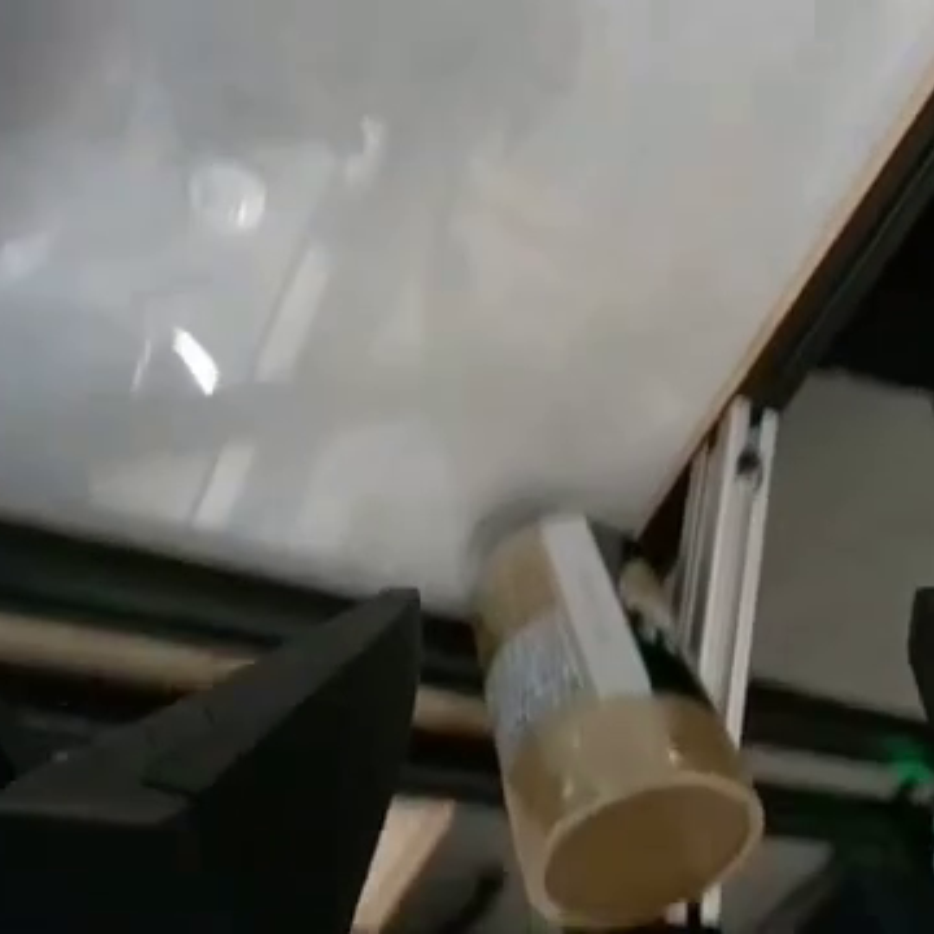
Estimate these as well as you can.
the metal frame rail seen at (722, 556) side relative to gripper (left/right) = right
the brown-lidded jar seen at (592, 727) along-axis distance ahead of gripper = 65 mm
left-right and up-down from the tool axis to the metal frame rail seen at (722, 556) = right 28 mm, down 55 mm
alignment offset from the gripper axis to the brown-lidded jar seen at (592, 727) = left 11 mm, down 64 mm
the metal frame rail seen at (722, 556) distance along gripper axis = 136 mm
